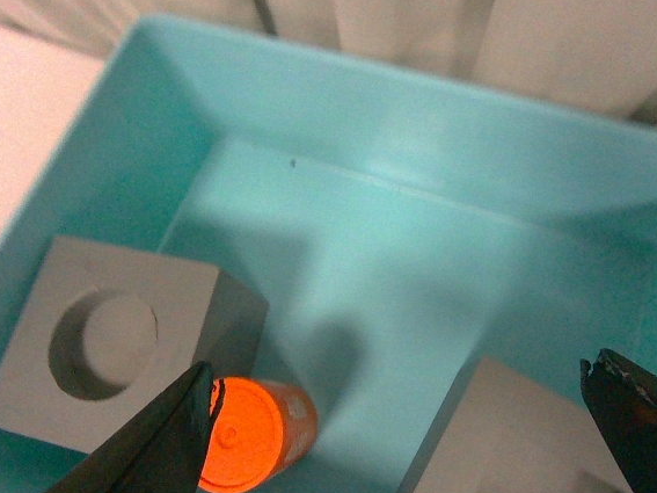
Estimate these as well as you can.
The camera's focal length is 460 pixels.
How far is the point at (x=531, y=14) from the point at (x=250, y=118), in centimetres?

The estimated distance from the point at (x=250, y=118) to the point at (x=531, y=14) is 18.3 cm.

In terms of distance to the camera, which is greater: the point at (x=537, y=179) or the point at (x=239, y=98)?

Of the point at (x=537, y=179) and the point at (x=239, y=98), the more distant from the viewpoint is the point at (x=239, y=98).

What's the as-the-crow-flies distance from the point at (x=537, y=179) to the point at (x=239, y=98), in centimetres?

As the crow flies, the point at (x=537, y=179) to the point at (x=239, y=98) is 18.0 cm.

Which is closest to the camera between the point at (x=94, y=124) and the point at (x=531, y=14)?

Out of the point at (x=94, y=124) and the point at (x=531, y=14), closest to the camera is the point at (x=531, y=14).

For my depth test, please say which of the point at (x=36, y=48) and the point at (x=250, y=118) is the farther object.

Of the point at (x=36, y=48) and the point at (x=250, y=118), the one farther from the camera is the point at (x=36, y=48).

